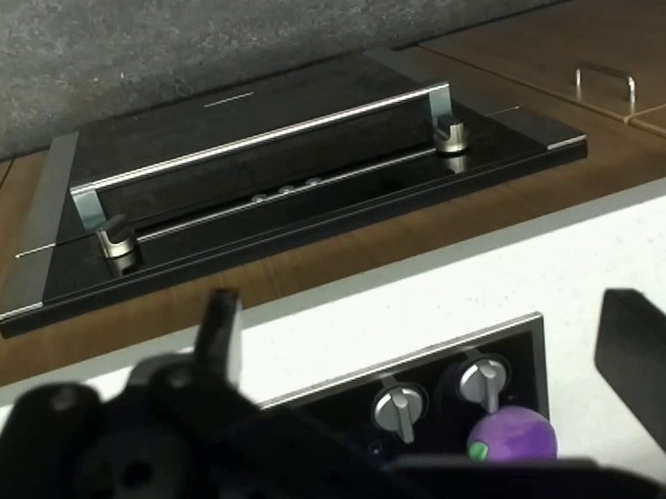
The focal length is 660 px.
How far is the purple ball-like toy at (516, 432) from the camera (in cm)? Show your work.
Physical size ≈ 6.6 cm
Edges: (468, 436), (554, 430)
Size in the image = √((554 - 468)² + (436 - 430)²) = 86 px
Depth = focal length · physical size / size in the image = 660 · 6.6 / 86 = 50.7 cm
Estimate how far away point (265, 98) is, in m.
0.957
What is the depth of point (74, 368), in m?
0.503
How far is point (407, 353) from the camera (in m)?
0.527
